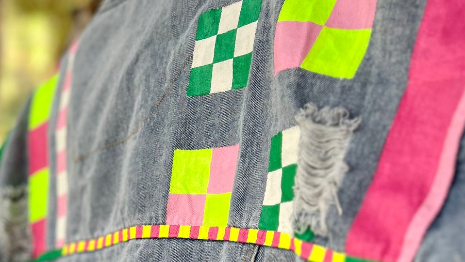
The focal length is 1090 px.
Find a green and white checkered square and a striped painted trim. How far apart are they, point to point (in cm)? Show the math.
Green and white checkered square: at (281, 182), depth ≈ 92.1 cm
Striped painted trim: at (231, 236), depth ≈ 97.9 cm
Offset in the image plane ≈ 5.7 cm
Depth offset = 97.9 − 92.1 = 5.8 cm
Total distance = √(offset in the image plane² + depth offset²) = √(5.7² + 5.8²) = 8.1 cm
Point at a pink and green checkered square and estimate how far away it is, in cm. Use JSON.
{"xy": [326, 26], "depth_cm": 89.7}
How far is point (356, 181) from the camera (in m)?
0.84
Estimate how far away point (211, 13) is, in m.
1.03
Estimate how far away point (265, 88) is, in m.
0.96
